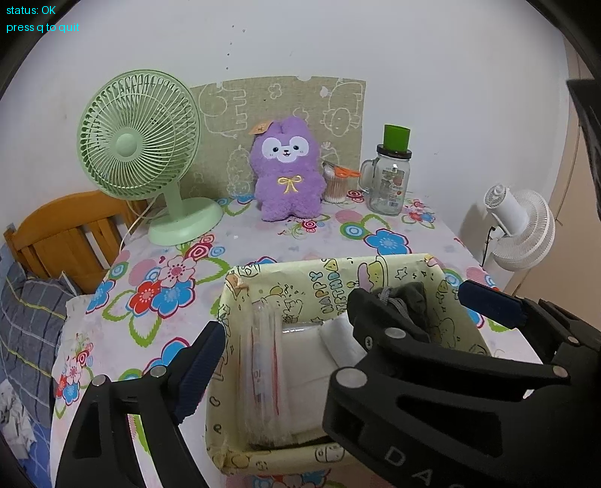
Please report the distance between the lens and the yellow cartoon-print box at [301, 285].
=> 204mm
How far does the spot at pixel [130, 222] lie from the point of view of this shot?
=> 478mm
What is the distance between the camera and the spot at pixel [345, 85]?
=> 394mm
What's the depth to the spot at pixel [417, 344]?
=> 63mm
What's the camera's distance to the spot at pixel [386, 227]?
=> 422mm
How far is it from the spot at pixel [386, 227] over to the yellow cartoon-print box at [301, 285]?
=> 286mm
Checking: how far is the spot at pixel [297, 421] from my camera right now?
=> 120mm
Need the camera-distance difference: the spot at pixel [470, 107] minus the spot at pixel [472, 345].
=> 279mm
